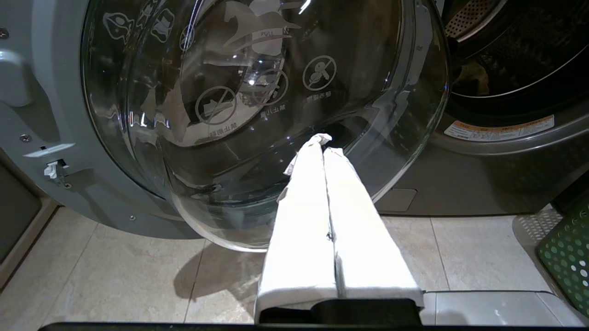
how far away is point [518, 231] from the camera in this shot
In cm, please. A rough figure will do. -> 90 centimeters
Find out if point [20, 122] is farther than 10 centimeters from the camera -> yep
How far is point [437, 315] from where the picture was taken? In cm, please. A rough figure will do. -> 51 centimeters
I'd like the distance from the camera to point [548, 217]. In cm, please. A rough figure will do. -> 92 centimeters
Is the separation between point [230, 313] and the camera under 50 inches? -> yep
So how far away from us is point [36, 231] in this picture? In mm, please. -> 861 millimeters
